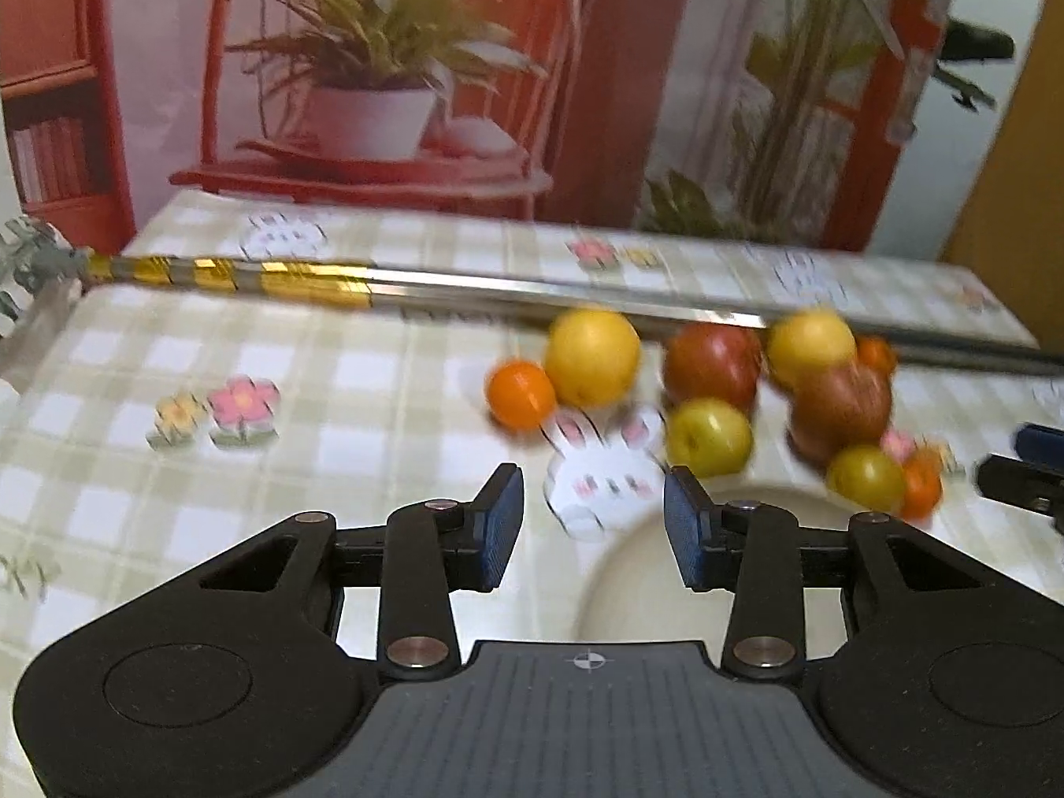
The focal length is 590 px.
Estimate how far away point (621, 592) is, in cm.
22.4
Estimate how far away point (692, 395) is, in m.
0.314
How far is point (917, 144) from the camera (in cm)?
92.5
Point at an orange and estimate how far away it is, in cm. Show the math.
Pixel: (520, 395)
Endpoints: (508, 360), (531, 429)
Span in the image = sqrt((531 - 508)^2 + (429 - 360)^2) = 73 px
Actual span ≈ 3.7 cm
Distance = focal length * actual span / span in the image = 590 * 3.7 / 73 = 29.9 cm
